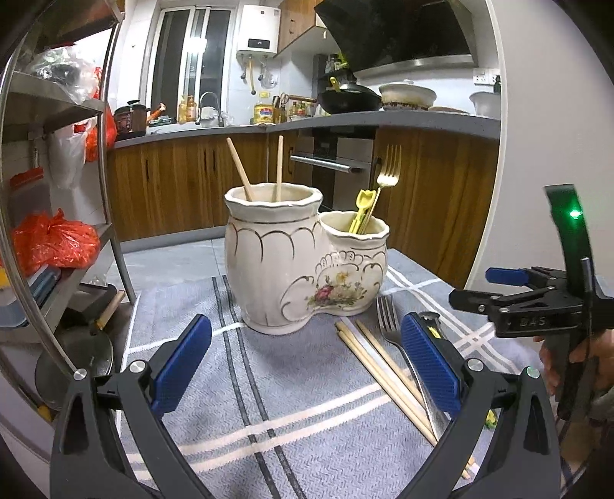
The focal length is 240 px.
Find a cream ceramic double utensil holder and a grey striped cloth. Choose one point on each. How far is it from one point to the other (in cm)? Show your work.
Cream ceramic double utensil holder: at (295, 264), depth ≈ 18.4 cm
Grey striped cloth: at (273, 416), depth ≈ 14.3 cm
Difference in the image plane ≈ 11.3 cm
Depth difference = 18.4 - 14.3 = 4.1 cm
Straight-line distance = √(difference in the image plane² + depth difference²) = √(11.3² + 4.1²) = 12.0 cm
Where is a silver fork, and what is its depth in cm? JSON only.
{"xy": [387, 314], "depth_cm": 25.4}
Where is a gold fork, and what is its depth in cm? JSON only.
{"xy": [393, 158], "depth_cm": 58.1}
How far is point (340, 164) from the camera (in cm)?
80.9
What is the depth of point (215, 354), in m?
0.19
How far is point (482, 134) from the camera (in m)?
0.31
